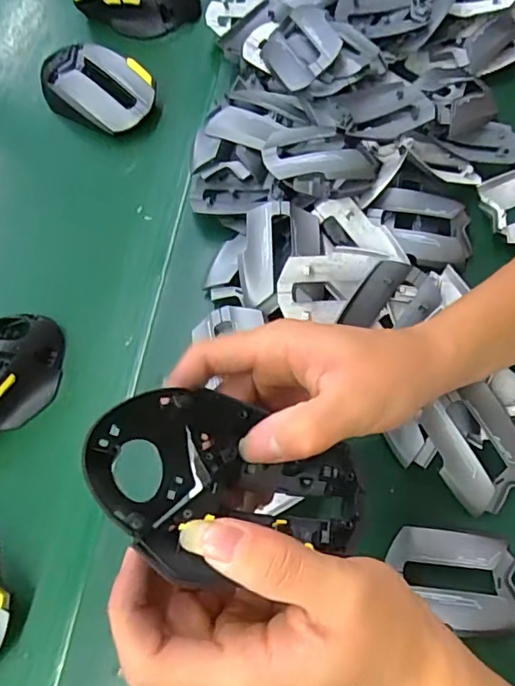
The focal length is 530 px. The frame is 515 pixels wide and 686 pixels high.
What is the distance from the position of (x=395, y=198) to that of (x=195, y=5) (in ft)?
0.996

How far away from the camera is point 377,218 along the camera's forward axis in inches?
15.52

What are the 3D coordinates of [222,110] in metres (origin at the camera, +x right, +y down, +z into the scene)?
(-0.025, -0.181, 0.438)

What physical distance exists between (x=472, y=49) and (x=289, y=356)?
37.7 cm

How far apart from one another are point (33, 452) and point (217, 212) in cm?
21.9

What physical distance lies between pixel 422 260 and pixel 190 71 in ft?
0.932

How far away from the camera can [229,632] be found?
198mm

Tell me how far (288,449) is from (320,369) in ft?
0.142

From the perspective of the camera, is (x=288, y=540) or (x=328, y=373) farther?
(x=328, y=373)

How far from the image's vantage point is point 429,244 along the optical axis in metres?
0.385

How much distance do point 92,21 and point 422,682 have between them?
2.013 feet

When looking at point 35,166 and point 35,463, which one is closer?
point 35,463

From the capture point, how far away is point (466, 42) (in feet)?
1.542

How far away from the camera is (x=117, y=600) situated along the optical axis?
191mm

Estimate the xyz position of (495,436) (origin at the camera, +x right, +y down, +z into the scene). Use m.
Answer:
(0.152, 0.060, 0.316)

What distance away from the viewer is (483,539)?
306 millimetres

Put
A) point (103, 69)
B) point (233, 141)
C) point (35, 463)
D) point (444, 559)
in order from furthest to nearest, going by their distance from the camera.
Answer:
point (103, 69) → point (233, 141) → point (35, 463) → point (444, 559)

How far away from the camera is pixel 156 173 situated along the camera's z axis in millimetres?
474

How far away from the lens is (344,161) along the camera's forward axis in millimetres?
391

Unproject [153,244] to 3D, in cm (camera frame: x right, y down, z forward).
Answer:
(-8.0, -7.6, 44.3)

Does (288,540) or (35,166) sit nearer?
(288,540)

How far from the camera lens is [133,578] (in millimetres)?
194

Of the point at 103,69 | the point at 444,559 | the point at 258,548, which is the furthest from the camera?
the point at 103,69
